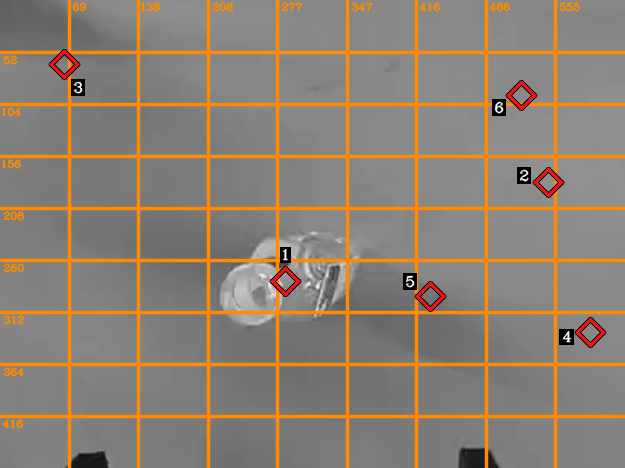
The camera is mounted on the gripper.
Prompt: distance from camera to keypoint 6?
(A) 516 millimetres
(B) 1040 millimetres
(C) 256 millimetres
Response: (A)

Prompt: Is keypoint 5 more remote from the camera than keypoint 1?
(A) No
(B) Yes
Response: (B)

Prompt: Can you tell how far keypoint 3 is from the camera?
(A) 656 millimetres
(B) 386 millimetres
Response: (A)

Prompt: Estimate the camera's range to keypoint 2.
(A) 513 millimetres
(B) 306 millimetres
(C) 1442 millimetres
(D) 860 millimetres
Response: (A)

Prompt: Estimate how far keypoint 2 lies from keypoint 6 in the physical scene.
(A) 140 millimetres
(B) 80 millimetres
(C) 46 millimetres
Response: (B)

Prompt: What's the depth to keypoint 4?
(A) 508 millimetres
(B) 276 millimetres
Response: (A)

